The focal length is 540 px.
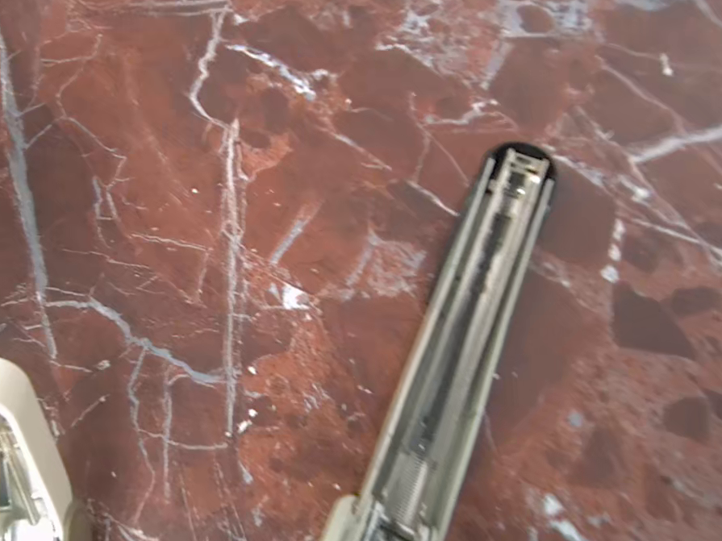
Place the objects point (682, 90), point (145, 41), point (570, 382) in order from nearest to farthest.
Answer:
point (570, 382) → point (145, 41) → point (682, 90)

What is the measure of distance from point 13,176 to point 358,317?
0.170 metres

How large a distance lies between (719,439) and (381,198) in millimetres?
138

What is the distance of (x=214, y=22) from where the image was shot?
28.8 centimetres

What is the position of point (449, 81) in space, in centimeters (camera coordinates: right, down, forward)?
(3.7, -8.3, 28.6)

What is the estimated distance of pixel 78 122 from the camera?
0.805 feet

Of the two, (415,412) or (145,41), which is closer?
(415,412)

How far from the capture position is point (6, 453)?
0.428ft

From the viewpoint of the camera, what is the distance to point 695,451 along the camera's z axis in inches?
8.60

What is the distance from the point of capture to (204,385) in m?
0.198

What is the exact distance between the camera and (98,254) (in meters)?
0.215

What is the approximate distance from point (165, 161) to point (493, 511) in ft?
0.608

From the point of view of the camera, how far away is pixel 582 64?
300 mm

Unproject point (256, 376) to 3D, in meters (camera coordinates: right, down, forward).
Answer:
(-0.040, 0.038, 0.203)

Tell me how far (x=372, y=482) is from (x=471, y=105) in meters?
0.178

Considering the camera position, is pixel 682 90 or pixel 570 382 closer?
pixel 570 382

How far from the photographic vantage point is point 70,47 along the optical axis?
268 millimetres
